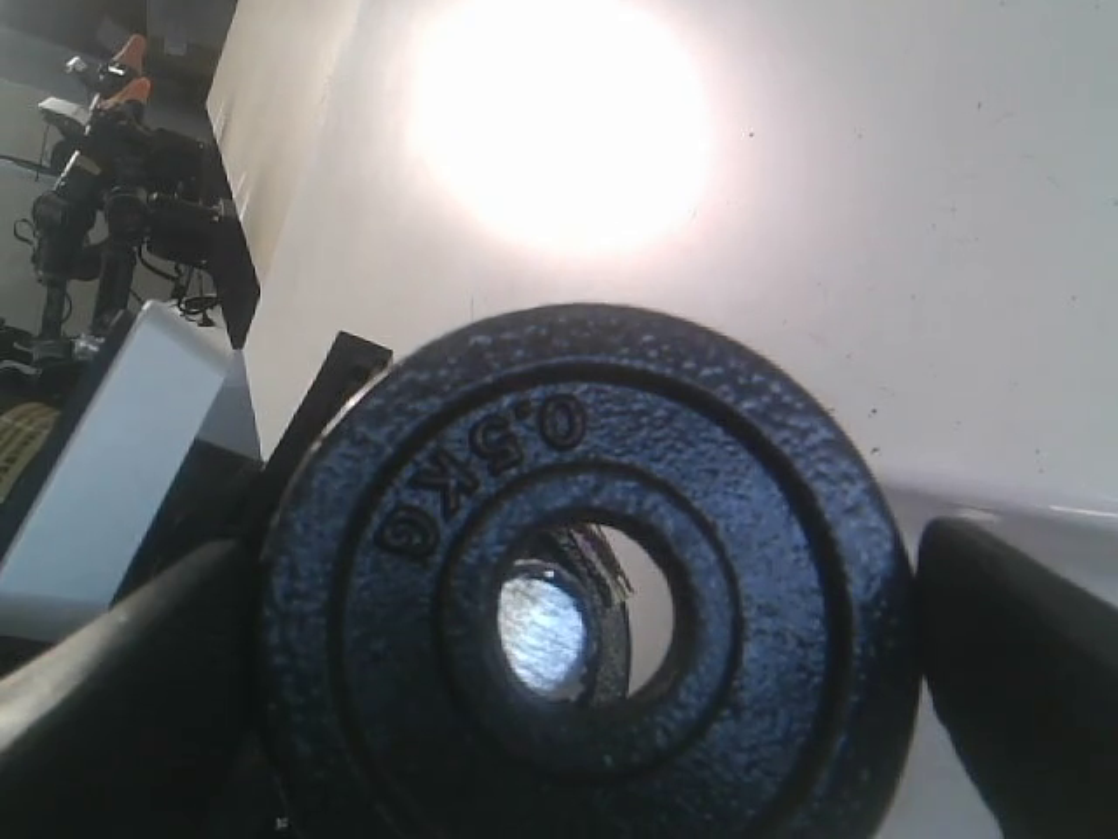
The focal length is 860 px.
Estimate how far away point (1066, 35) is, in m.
0.214
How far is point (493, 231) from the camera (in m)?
0.474
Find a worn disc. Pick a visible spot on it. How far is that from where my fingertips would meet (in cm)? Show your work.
Where the fingertips would meet: pixel (569, 626), depth ≈ 12.0 cm
Worn disc: pixel (631, 420), depth ≈ 10.2 cm
Ahead = object depth - fingertip depth = 10.2 - 12.0 = -1.8 cm
Right of the fingertips ≈ 0.7 cm
Down from the fingertips ≈ -2.9 cm
Total distance = √(ahead² + right² + down²) = √((-1.8)² + 0.7² + (-2.9)²) = 3.5 cm
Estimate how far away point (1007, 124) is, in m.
0.223
